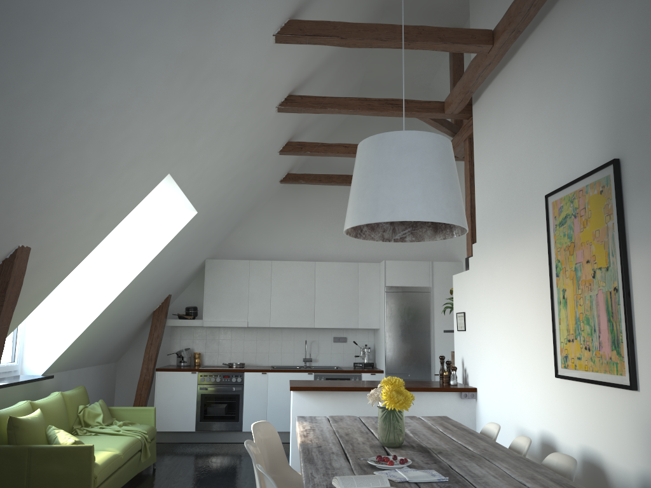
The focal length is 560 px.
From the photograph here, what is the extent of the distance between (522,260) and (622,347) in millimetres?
1366

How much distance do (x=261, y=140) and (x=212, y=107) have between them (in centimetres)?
165

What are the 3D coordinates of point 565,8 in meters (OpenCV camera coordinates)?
(1.53, -1.50, 3.59)

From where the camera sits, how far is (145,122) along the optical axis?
3431 millimetres

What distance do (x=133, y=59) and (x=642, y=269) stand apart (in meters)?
2.73

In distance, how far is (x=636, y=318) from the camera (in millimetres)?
2787

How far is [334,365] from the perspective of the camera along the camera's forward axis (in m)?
8.03

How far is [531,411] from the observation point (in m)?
3.95

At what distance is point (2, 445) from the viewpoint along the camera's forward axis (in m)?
3.81

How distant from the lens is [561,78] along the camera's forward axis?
3.62m

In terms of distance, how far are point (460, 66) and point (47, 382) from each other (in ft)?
17.8

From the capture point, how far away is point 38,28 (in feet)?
7.11

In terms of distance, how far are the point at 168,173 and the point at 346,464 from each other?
2.66 m

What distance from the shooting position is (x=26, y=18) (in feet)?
6.83

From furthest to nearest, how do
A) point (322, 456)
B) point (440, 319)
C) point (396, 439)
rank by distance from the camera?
point (440, 319)
point (396, 439)
point (322, 456)

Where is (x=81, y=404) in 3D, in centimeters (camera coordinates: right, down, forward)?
(-235, 155, 543)

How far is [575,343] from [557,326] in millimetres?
231

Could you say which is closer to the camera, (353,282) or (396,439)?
(396,439)

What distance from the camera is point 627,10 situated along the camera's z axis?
2.93 meters

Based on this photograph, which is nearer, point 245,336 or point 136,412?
point 136,412

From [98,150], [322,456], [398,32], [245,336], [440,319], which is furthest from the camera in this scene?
[245,336]

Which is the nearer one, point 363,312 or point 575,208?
point 575,208

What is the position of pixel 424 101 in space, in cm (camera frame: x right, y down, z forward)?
(96, -138, 545)
